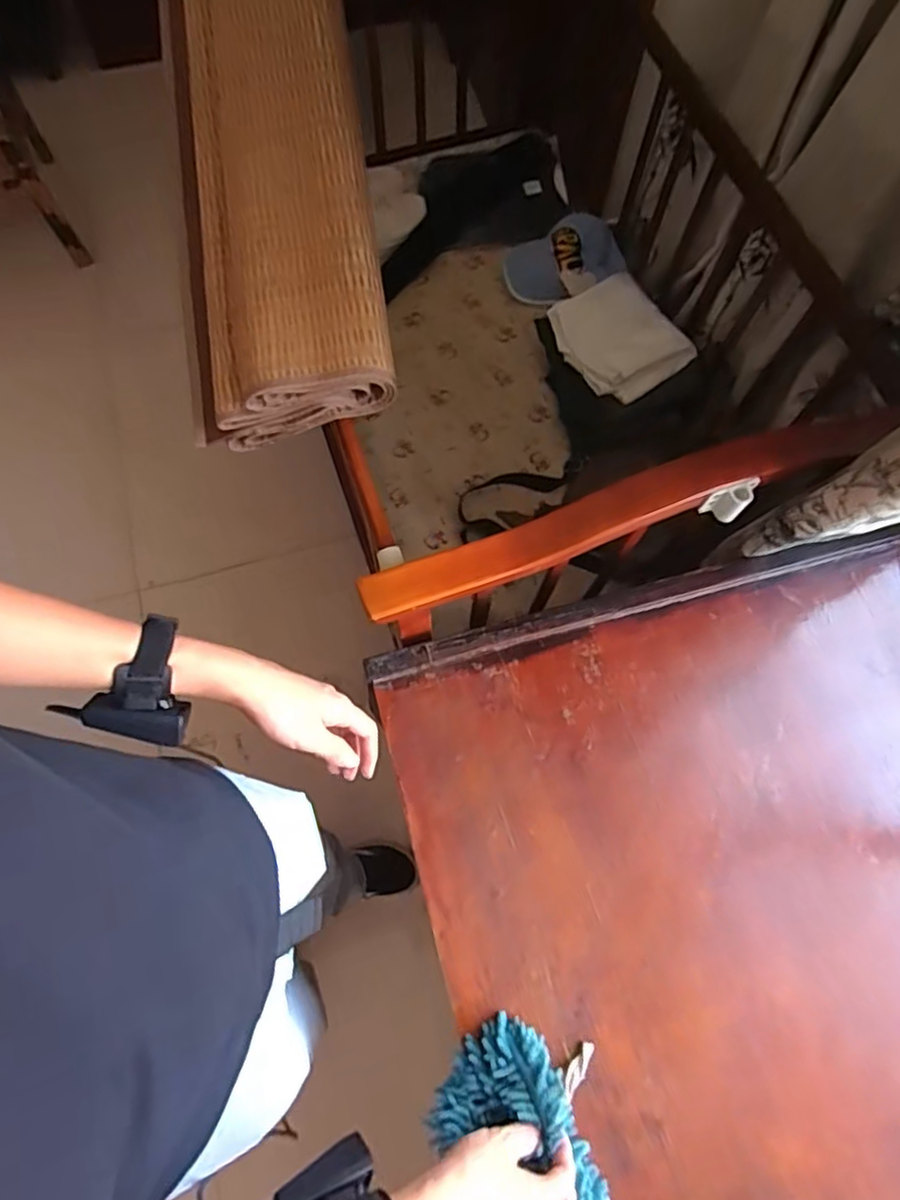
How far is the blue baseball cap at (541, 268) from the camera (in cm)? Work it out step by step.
Endpoints: (505, 284), (614, 235)
True span ≈ 24.3 cm
Span in the image = √((614 - 505)² + (284 - 235)²) = 120 px
Focal length ≈ 640 px
Depth = focal length × true span / span in the image = 640 × 24.3 / 120 = 129.6 cm
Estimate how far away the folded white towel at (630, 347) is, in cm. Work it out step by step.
Endpoints: (572, 296), (656, 387)
True span ≈ 21.6 cm
Span in the image = √((656 - 572)² + (387 - 296)²) = 124 px
Depth = focal length × true span / span in the image = 640 × 21.6 / 124 = 111.5 cm
